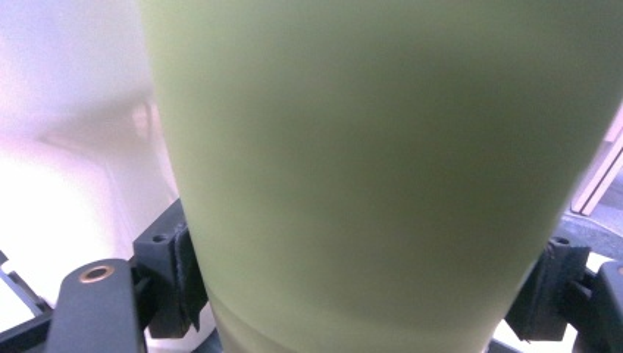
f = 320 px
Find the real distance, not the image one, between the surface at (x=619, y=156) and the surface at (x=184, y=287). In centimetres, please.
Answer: 157.1
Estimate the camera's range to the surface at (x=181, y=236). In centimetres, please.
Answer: 7.2
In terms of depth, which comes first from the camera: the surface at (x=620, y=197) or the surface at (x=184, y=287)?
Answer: surface at (x=184, y=287)
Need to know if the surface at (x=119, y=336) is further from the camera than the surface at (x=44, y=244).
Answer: no
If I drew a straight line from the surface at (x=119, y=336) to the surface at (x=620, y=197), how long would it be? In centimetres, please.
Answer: 195.9
